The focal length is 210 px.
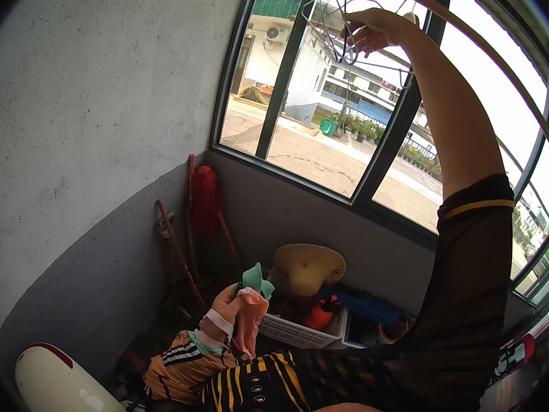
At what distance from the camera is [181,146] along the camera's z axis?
2.523 ft

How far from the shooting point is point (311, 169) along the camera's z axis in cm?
361.2

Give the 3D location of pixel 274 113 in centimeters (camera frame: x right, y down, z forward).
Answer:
(-0.2, -40.9, 87.4)

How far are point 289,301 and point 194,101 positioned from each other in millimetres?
1232

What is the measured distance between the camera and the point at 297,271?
1.041m

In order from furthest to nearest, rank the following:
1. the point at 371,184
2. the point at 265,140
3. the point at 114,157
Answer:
the point at 265,140 > the point at 371,184 > the point at 114,157

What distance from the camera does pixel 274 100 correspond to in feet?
2.747

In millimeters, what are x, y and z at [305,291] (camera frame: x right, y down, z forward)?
(156, 434, 1005)

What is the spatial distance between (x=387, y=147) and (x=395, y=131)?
0.249ft

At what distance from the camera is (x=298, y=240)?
1.277 metres

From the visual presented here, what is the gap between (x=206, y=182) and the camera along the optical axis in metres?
0.931

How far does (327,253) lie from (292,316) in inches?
24.20

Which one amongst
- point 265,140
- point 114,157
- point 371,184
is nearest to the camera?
point 114,157

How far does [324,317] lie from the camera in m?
1.097

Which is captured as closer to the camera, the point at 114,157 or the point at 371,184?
the point at 114,157

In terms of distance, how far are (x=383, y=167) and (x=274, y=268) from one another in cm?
80.0

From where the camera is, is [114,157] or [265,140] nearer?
[114,157]

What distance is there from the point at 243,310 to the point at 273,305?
1.007m

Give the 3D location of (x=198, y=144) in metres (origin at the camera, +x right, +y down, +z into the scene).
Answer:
(-0.348, -0.278, 0.885)

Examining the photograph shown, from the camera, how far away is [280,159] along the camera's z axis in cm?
364.1

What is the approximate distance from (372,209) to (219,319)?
0.788 m

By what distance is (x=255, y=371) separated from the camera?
0.434 m
